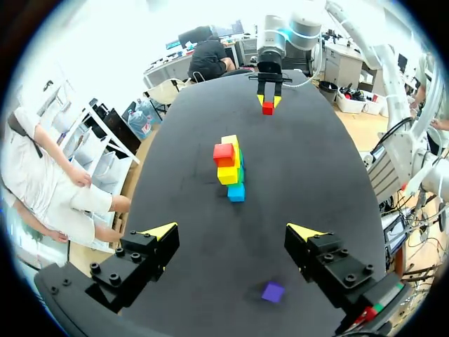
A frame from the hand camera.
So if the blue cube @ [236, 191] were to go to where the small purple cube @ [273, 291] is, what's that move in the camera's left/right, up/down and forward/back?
Right by 2.4 in / down by 6.3 in / back by 4.5 in

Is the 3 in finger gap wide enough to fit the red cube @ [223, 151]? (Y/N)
Y

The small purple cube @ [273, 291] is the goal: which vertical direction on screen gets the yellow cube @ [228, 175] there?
Down

